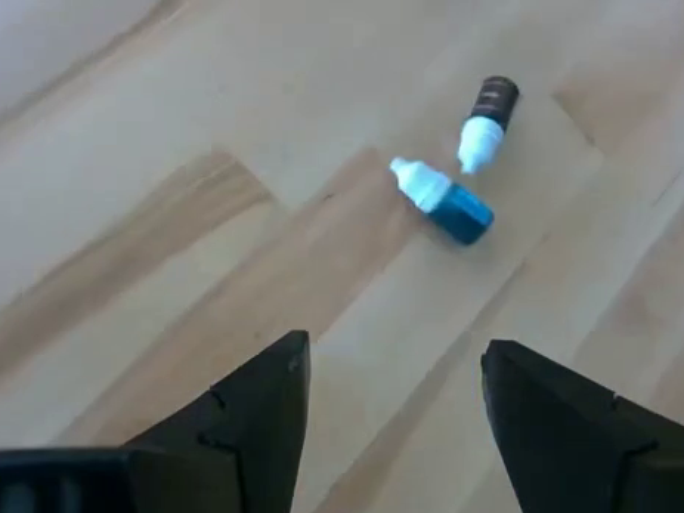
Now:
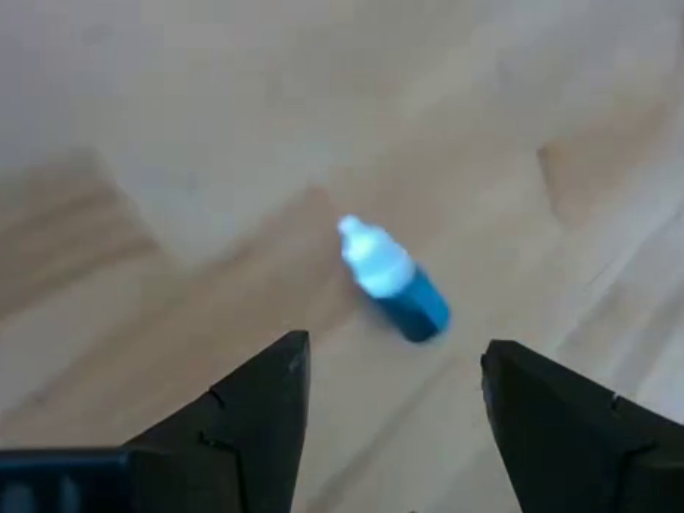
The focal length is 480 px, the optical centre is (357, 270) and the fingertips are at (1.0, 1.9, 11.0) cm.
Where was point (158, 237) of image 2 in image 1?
[266, 194]
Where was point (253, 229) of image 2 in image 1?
[334, 175]
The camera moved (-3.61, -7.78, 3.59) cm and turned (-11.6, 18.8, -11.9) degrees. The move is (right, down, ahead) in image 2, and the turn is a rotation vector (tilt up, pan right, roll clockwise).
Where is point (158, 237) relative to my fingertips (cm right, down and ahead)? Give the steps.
In image 1: (266, 194)
Lens distortion: small
Without the rotation = (266, 194) rotated by (11.6, -18.8, 11.9) degrees = (107, 33)
Disparity in y = 33 - 237 = -204 px
Pixels from centre = 33 - 270 = -237 px
Depth = (focal length * move down - pixels from centre * move ahead) / disparity = (480 * (-7.78) - (-237) * 3.59) / (-204) = (-3734.4 - (-850.83)) / (-204) = -2883.57 / (-204) = 14.1 cm
Right of the camera = (x - centre x) * depth / focal length = (158 - 357) * 14.1 / 480 = -5.8 cm
Down from the camera = (y - centre y) * depth / focal length = (237 - 270) * 14.1 / 480 = -1.0 cm
From the fingertips = (right, down, depth) - fingertips = (-5.8, -1.0, 14.1) - (1.0, 1.9, 11.0) = (-6.8, -2.9, 3.1) cm
Would the fingertips close on that exact spot? no
